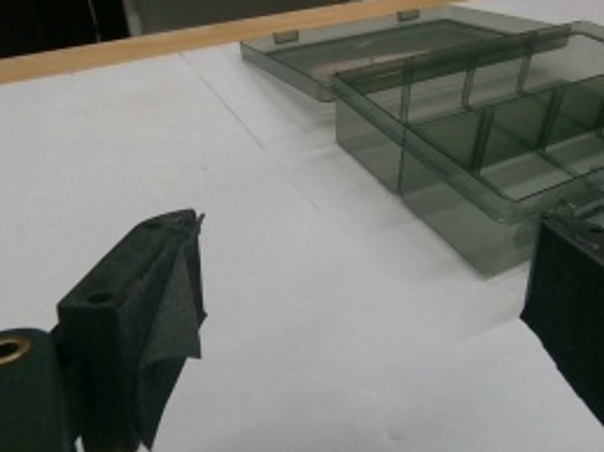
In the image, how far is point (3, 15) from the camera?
1392mm

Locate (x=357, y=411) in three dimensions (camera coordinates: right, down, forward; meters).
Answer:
(0.018, 0.060, 0.165)

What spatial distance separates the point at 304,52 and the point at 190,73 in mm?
91

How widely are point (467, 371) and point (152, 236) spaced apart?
13.1cm

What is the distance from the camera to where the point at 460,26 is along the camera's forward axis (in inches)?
17.36

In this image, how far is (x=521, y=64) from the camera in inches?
12.85

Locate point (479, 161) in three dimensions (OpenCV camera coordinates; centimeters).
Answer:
(9.3, -3.3, 26.1)

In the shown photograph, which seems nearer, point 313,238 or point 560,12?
point 313,238

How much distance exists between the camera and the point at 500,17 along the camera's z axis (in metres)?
0.455

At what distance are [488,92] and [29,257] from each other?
282 millimetres

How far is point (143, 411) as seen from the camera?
0.074 metres

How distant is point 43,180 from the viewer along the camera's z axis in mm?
263

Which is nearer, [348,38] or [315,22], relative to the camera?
[348,38]

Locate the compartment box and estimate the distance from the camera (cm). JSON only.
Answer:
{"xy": [546, 117], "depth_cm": 26.7}

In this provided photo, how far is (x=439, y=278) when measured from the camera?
21.0 cm

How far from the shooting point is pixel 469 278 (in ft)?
0.689

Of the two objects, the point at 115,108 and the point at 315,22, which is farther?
the point at 315,22

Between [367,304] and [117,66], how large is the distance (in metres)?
0.282
